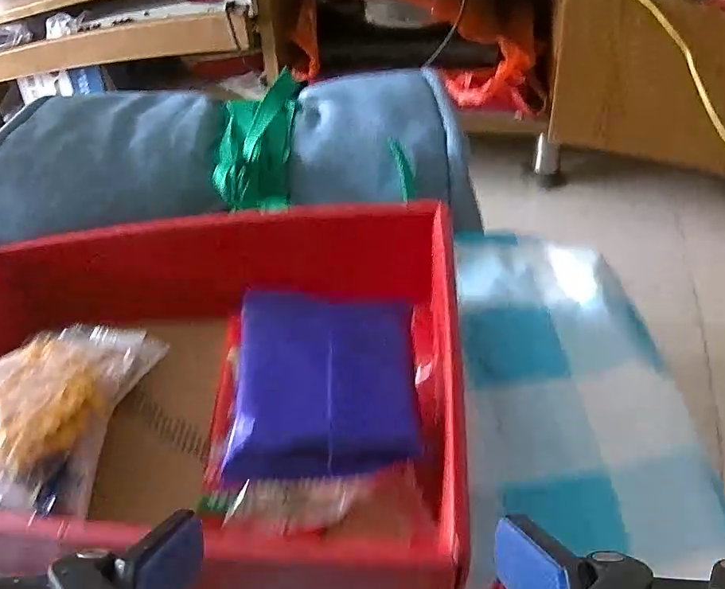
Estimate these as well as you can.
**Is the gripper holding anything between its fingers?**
No, the gripper's fingers are open with nothing held between them.

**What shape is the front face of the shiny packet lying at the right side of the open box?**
It is roughly square.

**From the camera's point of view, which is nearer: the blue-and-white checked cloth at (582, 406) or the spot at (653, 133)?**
blue-and-white checked cloth at (582, 406)

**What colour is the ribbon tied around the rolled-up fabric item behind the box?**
Green

